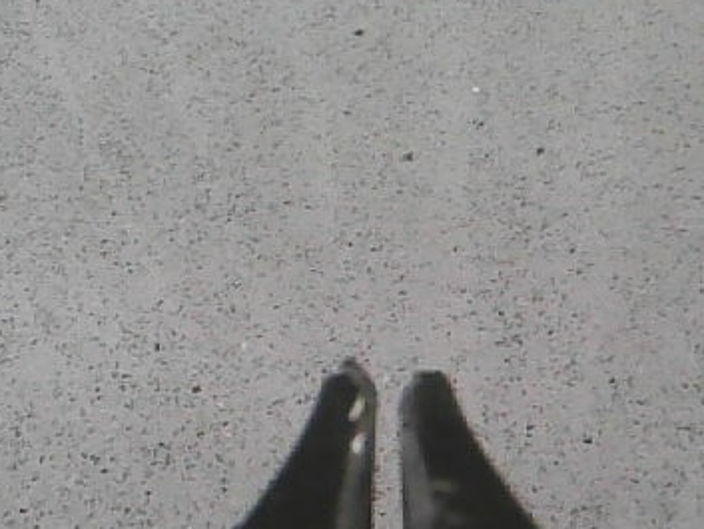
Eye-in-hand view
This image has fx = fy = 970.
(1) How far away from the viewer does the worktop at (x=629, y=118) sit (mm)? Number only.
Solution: 436
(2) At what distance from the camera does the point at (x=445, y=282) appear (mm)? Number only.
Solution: 396
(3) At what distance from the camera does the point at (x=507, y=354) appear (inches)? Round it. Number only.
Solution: 15
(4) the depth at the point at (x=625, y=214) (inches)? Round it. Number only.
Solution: 16
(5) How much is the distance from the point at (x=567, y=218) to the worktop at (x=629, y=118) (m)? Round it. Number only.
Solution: 0.06
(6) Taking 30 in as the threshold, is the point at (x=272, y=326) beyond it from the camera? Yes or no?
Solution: No
